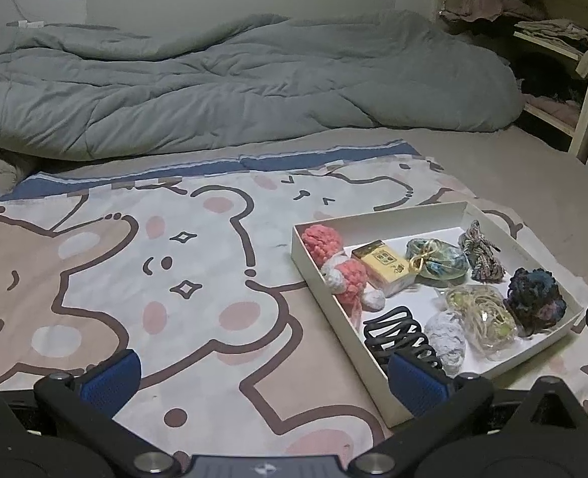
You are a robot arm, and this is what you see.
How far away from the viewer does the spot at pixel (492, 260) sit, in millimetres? It's roughly 467 mm from the lens.
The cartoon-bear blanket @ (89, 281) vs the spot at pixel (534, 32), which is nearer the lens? The nearer one is the cartoon-bear blanket @ (89, 281).
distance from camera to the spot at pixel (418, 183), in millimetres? Its depth is about 691 mm.
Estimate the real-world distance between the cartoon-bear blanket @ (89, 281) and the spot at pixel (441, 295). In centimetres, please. I get 44.7 cm.
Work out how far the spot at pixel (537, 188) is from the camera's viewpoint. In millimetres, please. The depth is 796 mm.
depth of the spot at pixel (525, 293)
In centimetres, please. Its depth is about 39.6 cm.
